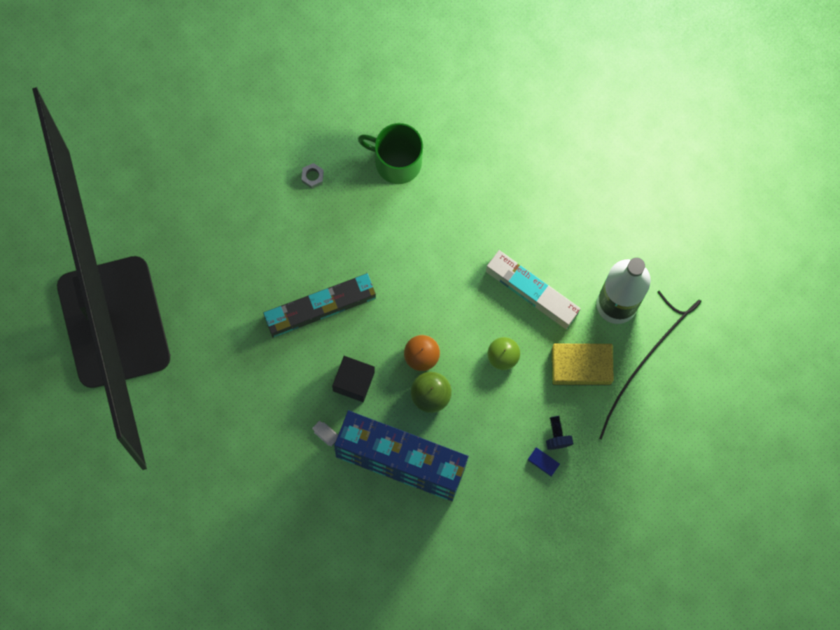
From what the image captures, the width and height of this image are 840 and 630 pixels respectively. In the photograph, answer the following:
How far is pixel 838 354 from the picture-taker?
12.664 feet

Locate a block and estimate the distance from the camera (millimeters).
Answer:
(543, 461), 3794 millimeters

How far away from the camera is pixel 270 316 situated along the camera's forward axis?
3.82 metres

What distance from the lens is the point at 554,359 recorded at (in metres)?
3.81

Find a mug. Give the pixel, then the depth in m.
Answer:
(396, 152), 3.920 m

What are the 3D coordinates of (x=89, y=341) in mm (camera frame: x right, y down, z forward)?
(-600, 48, 3830)

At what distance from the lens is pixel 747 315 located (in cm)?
387.2

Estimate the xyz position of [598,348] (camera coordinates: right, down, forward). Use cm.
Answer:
(32.3, 6.0, 381.5)

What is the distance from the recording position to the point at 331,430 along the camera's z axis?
12.481 feet

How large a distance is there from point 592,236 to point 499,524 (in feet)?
1.84

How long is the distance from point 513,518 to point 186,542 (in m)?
0.59

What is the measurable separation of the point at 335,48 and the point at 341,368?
625 mm

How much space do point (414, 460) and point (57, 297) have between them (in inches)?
29.11

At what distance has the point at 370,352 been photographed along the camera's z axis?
3.85m

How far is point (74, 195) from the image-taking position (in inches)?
142.85

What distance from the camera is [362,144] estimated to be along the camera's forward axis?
12.743ft
